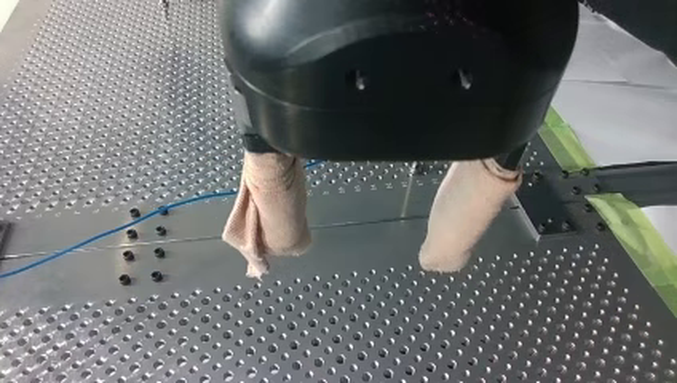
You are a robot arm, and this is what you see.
Input: Pixel [168, 241] is how far from the camera in m?
Output: 0.524 m
Input: Is pixel [93, 98] set back farther from the camera than pixel [288, 273]?
Output: Yes
Input: Between pixel [93, 98] and pixel [114, 286], how far is it in m?
Output: 0.336 m
Input: I'd like the distance from the camera to pixel [599, 126]. Answer in m.
Output: 0.712 m
Input: Give me the range from the camera to pixel [567, 361]. Answer in m.
Output: 0.455 m
Input: Estimate the true distance between pixel [288, 273] and pixel [2, 327]. Answer in m.
Output: 0.267 m
Input: What's the spatial distance between pixel [567, 361] and pixel [168, 241] in m?
Output: 0.418 m
Input: Guess how far pixel [114, 286] is from the lens. Answer in m.
Output: 0.484 m
